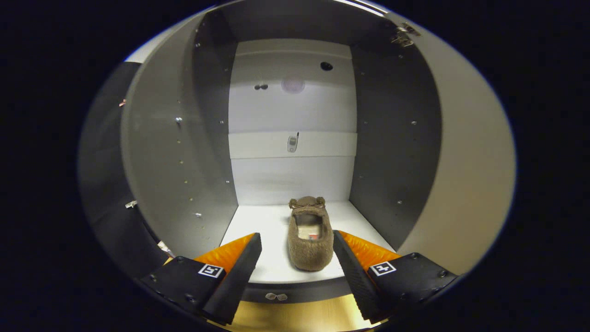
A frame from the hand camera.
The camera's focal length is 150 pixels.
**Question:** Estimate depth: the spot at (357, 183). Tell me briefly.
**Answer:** The z-distance from the camera to the spot at (357, 183) is 39.1 cm.

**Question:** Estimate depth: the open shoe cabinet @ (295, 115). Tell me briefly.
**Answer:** The z-distance from the camera to the open shoe cabinet @ (295, 115) is 34.8 cm.

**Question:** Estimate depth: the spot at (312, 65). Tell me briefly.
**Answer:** The z-distance from the camera to the spot at (312, 65) is 30.7 cm.

